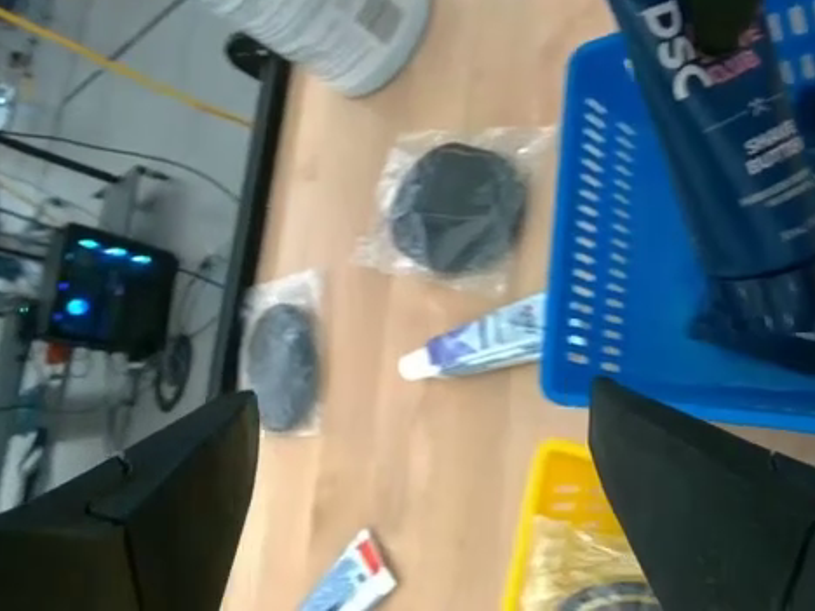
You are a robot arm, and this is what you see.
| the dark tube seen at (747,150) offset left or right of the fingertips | Right 9.1 cm. |
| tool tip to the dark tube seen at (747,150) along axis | 5.8 cm. |
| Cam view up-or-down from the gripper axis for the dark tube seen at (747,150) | Up. |
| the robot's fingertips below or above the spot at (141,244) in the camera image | Below. |
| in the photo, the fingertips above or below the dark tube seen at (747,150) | Below. |
